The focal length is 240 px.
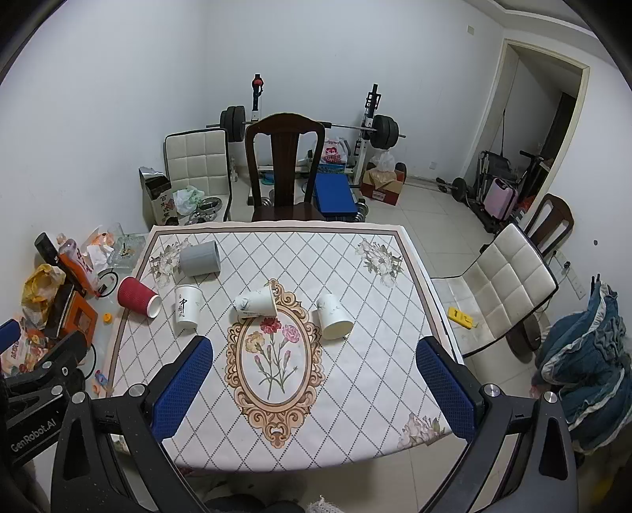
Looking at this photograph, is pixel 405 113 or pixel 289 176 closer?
pixel 289 176

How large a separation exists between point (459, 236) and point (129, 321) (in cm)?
254.3

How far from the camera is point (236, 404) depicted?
1.402 feet

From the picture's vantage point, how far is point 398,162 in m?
2.37

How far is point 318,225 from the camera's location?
81.0cm

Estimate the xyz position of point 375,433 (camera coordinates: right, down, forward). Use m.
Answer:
(0.129, 0.346, 0.412)

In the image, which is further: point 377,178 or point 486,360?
point 377,178

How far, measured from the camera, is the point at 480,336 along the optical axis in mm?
913

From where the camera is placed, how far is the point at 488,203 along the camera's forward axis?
225.2cm

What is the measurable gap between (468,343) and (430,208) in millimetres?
1840

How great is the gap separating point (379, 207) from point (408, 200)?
1.435 ft

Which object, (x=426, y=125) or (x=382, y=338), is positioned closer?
(x=382, y=338)

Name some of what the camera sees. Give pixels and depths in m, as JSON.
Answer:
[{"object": "diamond-patterned cloth-covered table", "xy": [356, 355], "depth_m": 0.530}]

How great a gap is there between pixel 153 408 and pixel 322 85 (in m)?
2.38

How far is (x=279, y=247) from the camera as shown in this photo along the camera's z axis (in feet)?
2.38

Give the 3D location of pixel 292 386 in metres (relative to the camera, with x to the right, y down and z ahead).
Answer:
(-0.045, 0.250, 0.470)

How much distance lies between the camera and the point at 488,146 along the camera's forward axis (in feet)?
7.29

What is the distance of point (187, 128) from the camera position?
1.44 m
